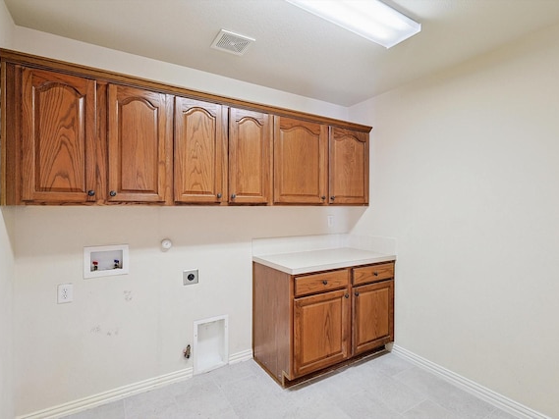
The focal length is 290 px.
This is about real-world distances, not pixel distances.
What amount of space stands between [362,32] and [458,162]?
1.24 metres

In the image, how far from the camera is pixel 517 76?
190cm

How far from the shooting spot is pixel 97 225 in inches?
80.7

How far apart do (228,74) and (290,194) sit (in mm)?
1138

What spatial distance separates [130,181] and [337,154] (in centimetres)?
178

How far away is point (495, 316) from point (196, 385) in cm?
227

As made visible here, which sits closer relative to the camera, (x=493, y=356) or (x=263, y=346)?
(x=493, y=356)

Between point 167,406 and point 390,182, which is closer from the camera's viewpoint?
point 167,406

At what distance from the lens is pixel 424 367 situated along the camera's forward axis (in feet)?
8.05

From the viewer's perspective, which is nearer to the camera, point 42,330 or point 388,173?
point 42,330

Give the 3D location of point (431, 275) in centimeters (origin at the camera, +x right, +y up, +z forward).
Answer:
(131, -56, 245)

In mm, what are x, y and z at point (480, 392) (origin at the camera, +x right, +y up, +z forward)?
(1469, -1331, 2071)

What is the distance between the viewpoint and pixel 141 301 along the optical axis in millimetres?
2204

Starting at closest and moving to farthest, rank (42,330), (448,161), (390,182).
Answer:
(42,330)
(448,161)
(390,182)

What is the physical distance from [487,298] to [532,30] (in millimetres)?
1809

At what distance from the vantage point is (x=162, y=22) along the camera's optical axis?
69.9 inches

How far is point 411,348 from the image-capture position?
259cm

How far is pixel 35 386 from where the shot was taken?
1.88 metres

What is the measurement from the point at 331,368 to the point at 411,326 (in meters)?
0.82

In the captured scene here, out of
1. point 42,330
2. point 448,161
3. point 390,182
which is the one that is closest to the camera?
point 42,330

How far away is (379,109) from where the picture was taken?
9.51 feet

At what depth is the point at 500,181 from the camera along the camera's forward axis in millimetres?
1999

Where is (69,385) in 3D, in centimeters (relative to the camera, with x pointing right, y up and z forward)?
(-139, -116, 196)
